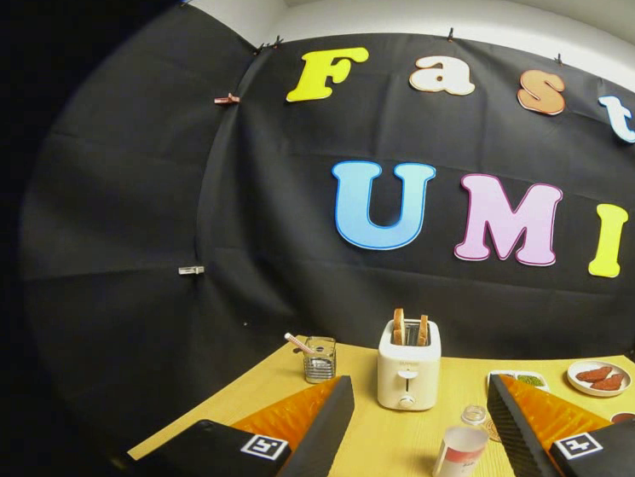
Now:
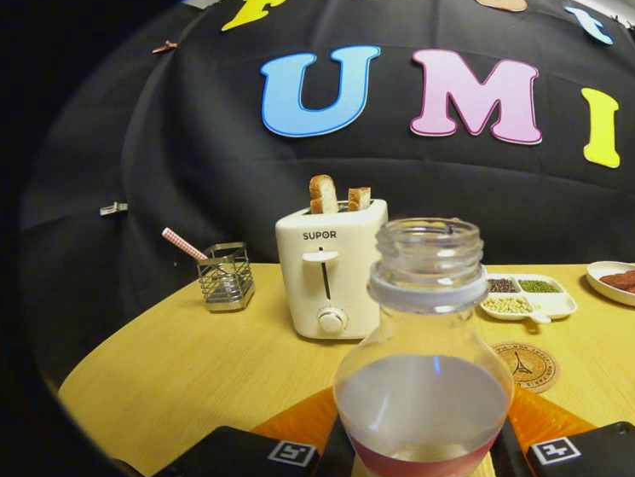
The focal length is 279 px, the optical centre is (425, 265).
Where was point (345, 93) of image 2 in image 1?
[406, 214]
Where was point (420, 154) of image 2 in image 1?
[460, 274]
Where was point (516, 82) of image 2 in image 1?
[542, 208]
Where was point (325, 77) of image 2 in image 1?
[389, 193]
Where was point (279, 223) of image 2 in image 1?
[380, 350]
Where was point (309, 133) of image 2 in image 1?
[376, 247]
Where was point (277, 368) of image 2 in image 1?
[371, 427]
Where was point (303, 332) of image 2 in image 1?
[385, 404]
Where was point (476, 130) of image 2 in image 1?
[504, 255]
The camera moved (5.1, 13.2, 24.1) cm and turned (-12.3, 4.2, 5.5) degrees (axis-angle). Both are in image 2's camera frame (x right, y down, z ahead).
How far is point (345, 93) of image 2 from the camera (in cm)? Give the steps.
Same point in image 1: (406, 214)
Lens distortion: too large to triangulate
Estimated depth: about 52.2 cm
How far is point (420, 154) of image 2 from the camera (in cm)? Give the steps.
Same point in image 1: (460, 274)
Lens distortion: too large to triangulate
Estimated depth: about 59.9 cm
